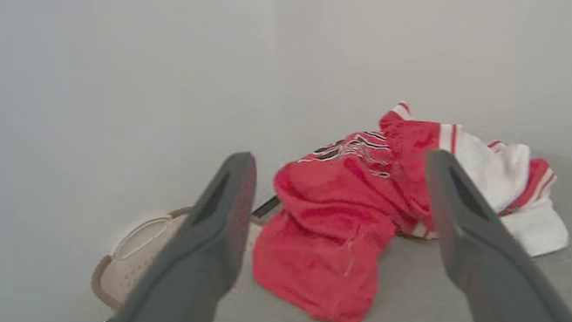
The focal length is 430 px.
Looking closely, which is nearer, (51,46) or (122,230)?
(51,46)

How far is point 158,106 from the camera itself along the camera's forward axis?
0.72m

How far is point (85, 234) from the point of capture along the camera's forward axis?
699mm

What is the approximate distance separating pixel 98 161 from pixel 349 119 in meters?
0.43

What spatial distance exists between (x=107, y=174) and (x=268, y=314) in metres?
0.46

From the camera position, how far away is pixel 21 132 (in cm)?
57.9

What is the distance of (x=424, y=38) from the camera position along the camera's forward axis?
661mm

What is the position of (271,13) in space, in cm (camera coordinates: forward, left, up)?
(82.6, 2.9, 29.1)

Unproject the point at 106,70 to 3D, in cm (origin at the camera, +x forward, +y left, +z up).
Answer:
(63.6, 25.4, 13.1)

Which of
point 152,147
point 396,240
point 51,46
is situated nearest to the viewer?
point 396,240

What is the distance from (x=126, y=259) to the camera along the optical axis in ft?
2.49

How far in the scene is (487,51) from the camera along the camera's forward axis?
611mm

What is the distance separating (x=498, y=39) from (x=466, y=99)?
0.11 meters

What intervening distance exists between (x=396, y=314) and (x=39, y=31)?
0.53 meters

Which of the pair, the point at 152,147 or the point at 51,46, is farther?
the point at 152,147

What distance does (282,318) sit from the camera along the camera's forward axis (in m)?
0.31

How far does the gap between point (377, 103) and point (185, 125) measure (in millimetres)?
344

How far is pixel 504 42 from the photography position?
0.59 metres

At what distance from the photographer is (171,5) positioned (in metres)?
0.68

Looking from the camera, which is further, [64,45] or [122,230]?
[122,230]

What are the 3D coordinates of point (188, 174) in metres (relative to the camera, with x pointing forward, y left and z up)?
(0.827, 0.173, -0.023)

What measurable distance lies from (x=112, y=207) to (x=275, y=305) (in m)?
0.48

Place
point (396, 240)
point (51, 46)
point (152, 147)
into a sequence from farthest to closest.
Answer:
point (152, 147) > point (51, 46) > point (396, 240)
